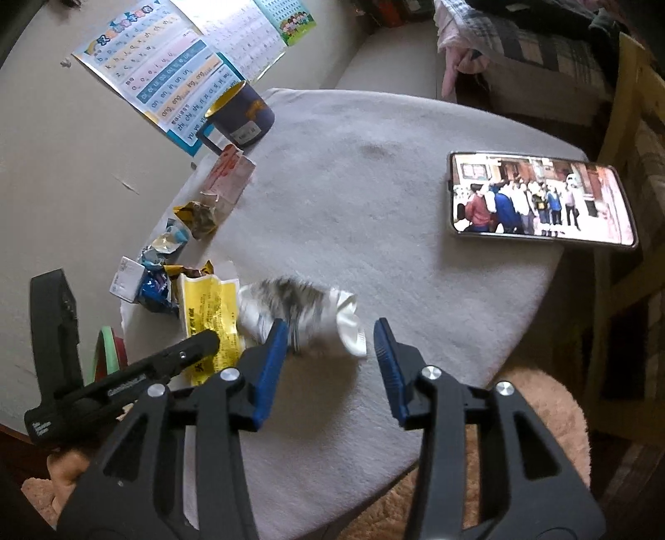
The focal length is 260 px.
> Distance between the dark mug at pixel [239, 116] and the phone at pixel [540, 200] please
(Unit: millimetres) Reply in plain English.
The vector from the dark mug at pixel [239, 116] to the phone at pixel [540, 200] has a length of 367 millimetres.
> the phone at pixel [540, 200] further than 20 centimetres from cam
No
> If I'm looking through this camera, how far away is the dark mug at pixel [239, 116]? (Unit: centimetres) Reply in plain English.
Measured from the camera, the dark mug at pixel [239, 116] is 30.7 centimetres away.
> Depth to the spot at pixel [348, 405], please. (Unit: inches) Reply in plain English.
The distance between the lens and the spot at pixel [348, 405] is 5.6 inches.
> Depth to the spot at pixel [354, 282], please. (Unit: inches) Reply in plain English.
The estimated depth of the spot at pixel [354, 282] from the camera is 7.0 inches.
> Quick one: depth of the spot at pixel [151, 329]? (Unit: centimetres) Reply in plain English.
Looking through the camera, the spot at pixel [151, 329] is about 28.7 centimetres away.
